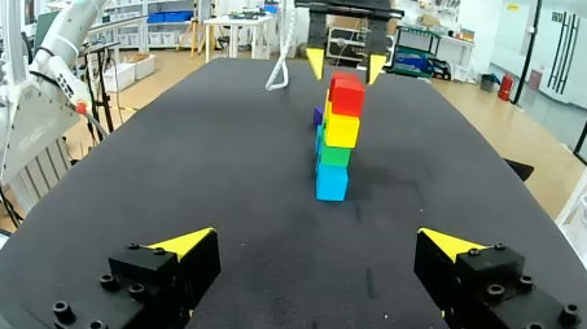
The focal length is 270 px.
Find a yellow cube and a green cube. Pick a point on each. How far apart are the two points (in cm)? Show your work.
Yellow cube: at (342, 127), depth: about 27.7 cm
Green cube: at (332, 156), depth: about 28.8 cm
Difference across the image: about 3.1 cm
Depth difference = 28.8 - 27.7 = 1.1 cm
Straight-line distance = sqrt(difference across the image^2 + depth difference^2) = sqrt(3.1^2 + 1.1^2) = 3.3 cm
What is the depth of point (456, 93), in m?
3.632
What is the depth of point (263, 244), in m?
0.229
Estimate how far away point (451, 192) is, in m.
0.331
